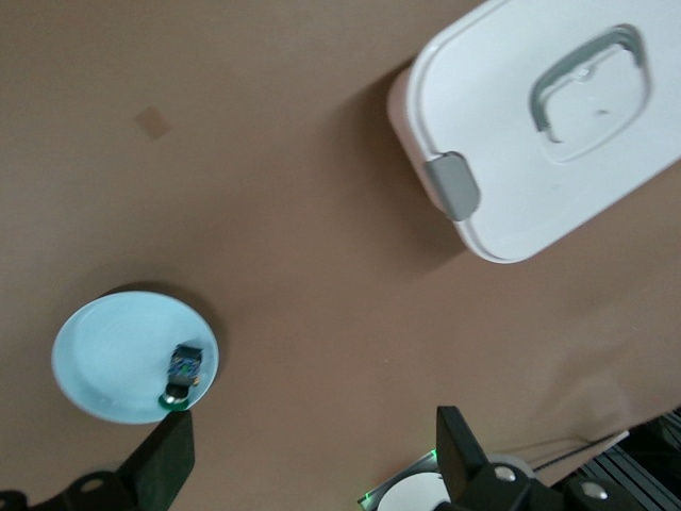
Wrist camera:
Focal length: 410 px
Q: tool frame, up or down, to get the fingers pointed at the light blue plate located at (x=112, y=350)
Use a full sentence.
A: In gripper coordinates, pointing straight at the light blue plate located at (x=112, y=350) requires the gripper to move down.
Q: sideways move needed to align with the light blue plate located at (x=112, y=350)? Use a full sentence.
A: Relative to the jaws, the side-to-side position of the light blue plate located at (x=112, y=350) is 280 mm left.
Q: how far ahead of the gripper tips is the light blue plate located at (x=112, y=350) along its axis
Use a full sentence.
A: Along where the gripper points, the separation between its tips and the light blue plate located at (x=112, y=350) is 342 mm.
